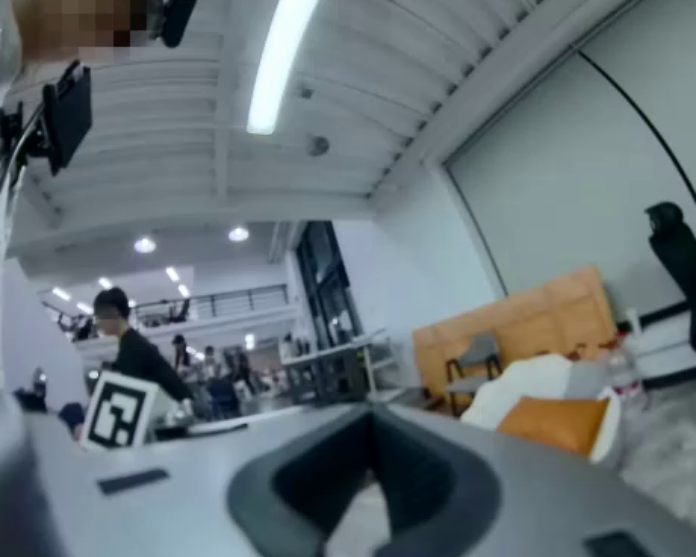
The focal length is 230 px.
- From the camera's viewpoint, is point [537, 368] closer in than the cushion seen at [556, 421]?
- no
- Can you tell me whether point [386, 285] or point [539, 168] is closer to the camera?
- point [539, 168]
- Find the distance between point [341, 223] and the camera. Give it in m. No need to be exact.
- 4.1 metres
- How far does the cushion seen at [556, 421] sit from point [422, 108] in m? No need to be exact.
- 2.6 metres
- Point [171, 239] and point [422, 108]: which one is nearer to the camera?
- point [422, 108]
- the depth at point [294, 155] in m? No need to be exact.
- 2.1 metres
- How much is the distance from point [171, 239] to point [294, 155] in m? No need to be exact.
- 5.6 metres
